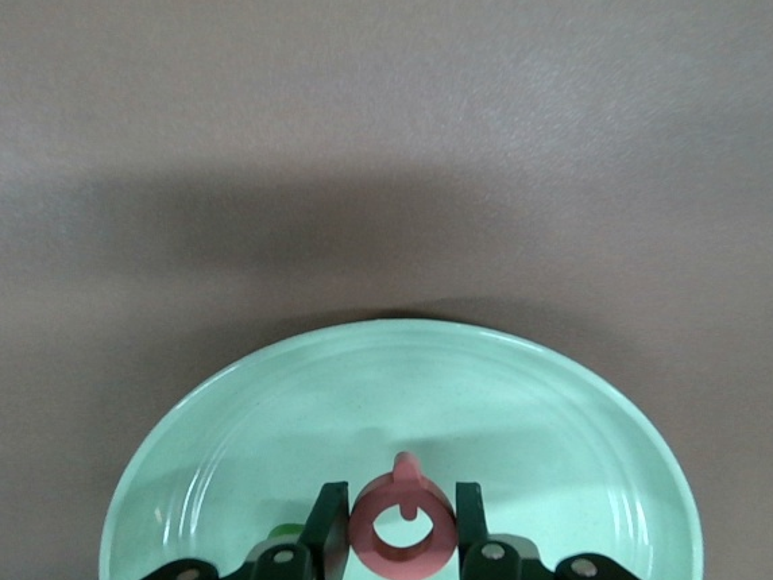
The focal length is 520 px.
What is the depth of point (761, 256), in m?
0.17
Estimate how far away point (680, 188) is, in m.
0.17
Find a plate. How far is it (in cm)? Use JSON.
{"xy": [493, 409], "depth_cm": 17.8}
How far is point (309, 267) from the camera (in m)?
0.17
